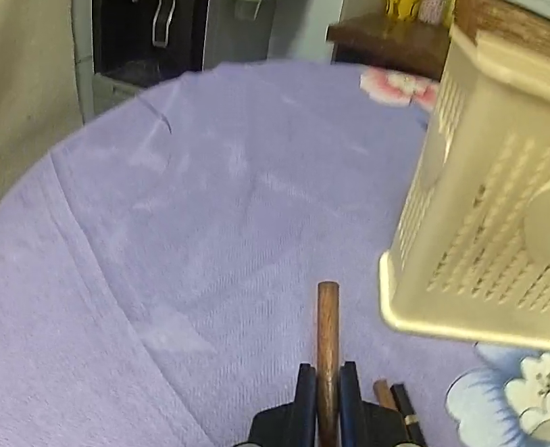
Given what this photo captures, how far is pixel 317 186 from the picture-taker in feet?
1.06

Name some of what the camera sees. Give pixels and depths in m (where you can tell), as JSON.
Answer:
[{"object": "brown wooden chopstick", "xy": [328, 326]}, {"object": "cream perforated utensil holder", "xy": [534, 232], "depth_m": 0.165}]

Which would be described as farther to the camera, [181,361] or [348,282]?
[348,282]

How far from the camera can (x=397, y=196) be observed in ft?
1.06

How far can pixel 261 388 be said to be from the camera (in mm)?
193

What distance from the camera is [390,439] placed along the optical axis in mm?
75

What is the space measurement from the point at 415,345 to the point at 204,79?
0.36 m

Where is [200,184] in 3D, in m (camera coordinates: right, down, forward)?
(-0.057, -0.030, 0.310)

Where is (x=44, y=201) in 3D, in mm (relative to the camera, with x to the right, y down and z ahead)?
(-178, -21, 283)

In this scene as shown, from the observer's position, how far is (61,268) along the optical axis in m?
0.24

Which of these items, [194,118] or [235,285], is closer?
[235,285]

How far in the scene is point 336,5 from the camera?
0.81 m

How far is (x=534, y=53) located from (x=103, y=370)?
80.8 centimetres

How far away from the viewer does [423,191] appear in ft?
0.64

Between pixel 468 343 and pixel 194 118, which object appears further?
pixel 194 118

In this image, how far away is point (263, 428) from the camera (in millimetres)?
83

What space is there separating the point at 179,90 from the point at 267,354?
31.0cm

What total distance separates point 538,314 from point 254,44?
86.2cm
